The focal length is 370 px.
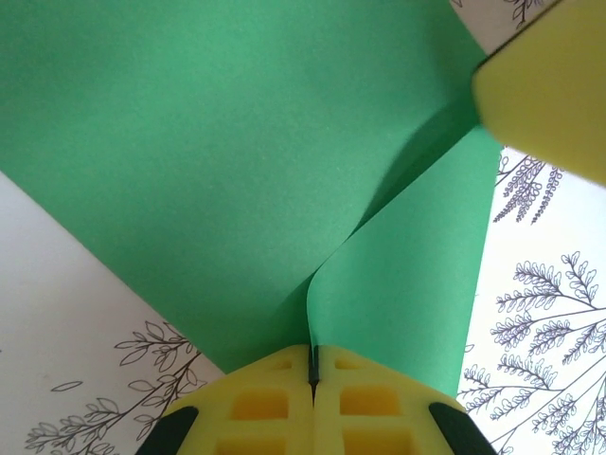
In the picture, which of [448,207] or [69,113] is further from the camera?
[448,207]

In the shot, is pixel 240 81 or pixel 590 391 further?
pixel 590 391

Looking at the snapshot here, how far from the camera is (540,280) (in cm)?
11.3

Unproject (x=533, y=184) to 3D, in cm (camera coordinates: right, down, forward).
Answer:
(6.5, -1.3, 10.5)

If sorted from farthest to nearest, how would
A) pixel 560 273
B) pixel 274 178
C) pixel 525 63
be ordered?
1. pixel 560 273
2. pixel 274 178
3. pixel 525 63

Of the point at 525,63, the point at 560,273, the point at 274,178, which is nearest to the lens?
the point at 525,63

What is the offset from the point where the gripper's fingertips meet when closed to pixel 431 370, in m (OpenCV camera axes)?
(0.033, 0.006, 0.010)

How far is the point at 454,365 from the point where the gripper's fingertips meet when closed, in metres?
0.045

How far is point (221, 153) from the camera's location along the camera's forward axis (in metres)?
0.079

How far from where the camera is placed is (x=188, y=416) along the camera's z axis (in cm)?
6.0

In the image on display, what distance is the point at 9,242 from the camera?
7.1 centimetres

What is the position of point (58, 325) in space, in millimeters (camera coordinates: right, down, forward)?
(-52, 20, 77)

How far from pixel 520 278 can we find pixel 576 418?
65mm

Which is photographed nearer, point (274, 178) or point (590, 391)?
point (274, 178)

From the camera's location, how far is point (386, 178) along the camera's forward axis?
3.55 inches

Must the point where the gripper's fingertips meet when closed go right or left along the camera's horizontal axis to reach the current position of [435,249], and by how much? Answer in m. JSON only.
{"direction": "right", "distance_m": 0.032}

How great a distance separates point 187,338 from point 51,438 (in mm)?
36

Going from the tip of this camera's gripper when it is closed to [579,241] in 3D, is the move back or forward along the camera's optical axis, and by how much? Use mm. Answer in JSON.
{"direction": "forward", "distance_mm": 21}

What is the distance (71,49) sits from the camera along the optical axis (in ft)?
0.224

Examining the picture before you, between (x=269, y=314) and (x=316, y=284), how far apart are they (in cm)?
1.3

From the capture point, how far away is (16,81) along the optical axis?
0.220ft

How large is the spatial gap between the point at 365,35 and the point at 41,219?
0.079 metres

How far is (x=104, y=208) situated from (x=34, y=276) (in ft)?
0.064

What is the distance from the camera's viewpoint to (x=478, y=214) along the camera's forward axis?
0.100 m

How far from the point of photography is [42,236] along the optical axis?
73 mm

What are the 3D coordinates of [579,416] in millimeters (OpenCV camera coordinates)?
(97, 67, 131)
